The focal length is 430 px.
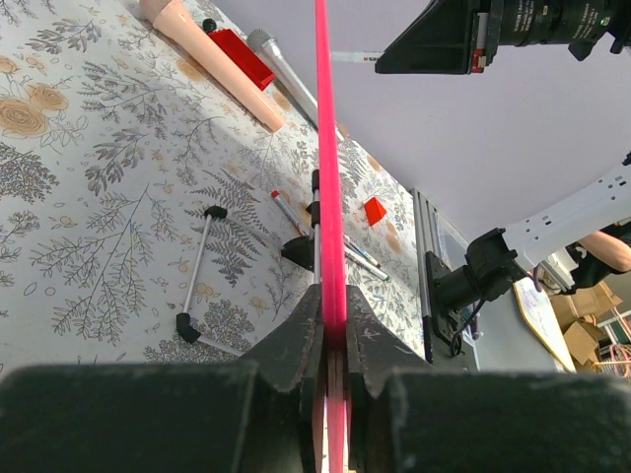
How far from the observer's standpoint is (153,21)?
0.551m

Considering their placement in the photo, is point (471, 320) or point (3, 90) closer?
point (3, 90)

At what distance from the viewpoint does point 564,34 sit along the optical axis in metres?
0.366

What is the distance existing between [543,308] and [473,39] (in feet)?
3.292

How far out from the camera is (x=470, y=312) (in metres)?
0.748

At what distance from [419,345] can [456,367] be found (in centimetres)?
8.1

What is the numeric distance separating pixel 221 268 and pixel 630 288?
4222mm

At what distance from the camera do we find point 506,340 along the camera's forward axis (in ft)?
2.762

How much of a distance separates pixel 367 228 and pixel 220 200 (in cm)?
28.4

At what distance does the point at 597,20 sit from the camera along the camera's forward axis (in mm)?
356

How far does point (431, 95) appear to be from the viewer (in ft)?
2.700

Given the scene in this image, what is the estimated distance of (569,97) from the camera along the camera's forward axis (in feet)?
2.579

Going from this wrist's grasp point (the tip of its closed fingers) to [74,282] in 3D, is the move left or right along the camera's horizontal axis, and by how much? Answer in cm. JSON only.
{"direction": "left", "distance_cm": 17.8}

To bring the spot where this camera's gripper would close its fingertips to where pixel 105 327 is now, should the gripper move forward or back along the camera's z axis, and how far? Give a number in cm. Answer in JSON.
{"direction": "forward", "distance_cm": 15.6}

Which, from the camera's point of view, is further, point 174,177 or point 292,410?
point 174,177

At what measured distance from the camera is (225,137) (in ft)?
1.782

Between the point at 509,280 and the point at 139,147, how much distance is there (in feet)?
1.741

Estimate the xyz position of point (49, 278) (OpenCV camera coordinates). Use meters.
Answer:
(-0.181, 0.029, 0.299)

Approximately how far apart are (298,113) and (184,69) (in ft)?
0.725

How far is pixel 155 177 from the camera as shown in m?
0.419

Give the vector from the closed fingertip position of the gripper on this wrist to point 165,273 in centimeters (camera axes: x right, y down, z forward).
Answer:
(-13.4, 1.1, 21.7)

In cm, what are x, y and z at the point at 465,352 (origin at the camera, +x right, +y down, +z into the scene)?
(24.5, 18.9, 67.4)

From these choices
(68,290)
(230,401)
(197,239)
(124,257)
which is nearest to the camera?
(230,401)

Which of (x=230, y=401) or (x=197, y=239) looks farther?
(x=197, y=239)

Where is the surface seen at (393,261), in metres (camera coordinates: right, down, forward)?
(0.127, 0.041, 0.681)

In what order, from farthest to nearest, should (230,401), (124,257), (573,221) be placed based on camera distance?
(573,221) > (124,257) > (230,401)

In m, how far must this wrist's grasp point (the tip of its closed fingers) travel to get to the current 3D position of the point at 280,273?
0.324
